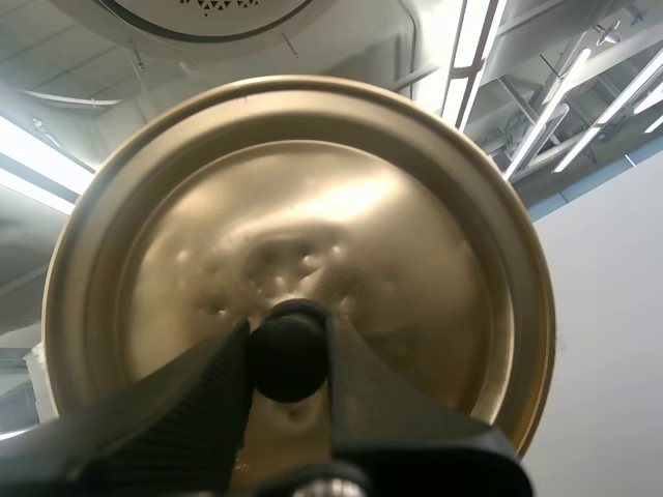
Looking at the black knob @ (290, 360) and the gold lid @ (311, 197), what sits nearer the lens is the black knob.
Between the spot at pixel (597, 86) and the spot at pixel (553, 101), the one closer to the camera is the spot at pixel (553, 101).
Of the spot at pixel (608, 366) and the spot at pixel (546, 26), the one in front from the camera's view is the spot at pixel (608, 366).
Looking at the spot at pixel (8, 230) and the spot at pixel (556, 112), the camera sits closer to the spot at pixel (8, 230).
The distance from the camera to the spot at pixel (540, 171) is 16.6 feet.
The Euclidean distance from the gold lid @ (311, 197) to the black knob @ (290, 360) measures 0.2 feet.
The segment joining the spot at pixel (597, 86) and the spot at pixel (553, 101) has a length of 4.7 feet.
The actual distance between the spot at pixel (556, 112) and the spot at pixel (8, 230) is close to 14.4 feet.
